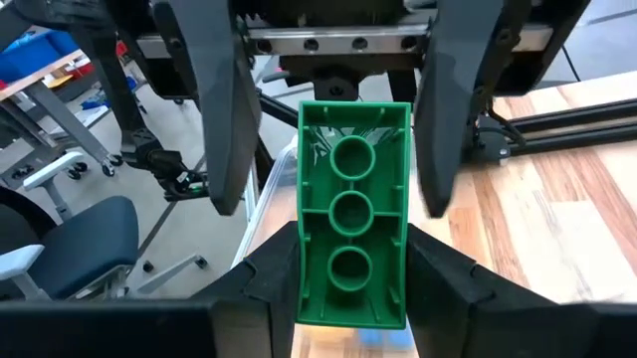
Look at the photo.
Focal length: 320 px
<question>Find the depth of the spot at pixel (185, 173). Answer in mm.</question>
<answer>Along the camera's viewing axis, the spot at pixel (185, 173) is 737 millimeters out.</answer>
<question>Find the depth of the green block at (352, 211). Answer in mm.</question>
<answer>Along the camera's viewing axis, the green block at (352, 211) is 98 millimeters out.</answer>
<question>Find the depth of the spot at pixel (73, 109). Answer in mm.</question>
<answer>Along the camera's viewing axis, the spot at pixel (73, 109) is 3402 millimeters out.</answer>
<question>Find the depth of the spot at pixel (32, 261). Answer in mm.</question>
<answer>Along the camera's viewing axis, the spot at pixel (32, 261) is 927 millimeters out.</answer>
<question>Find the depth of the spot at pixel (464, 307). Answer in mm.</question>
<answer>Along the camera's viewing axis, the spot at pixel (464, 307) is 61 millimeters out.</answer>
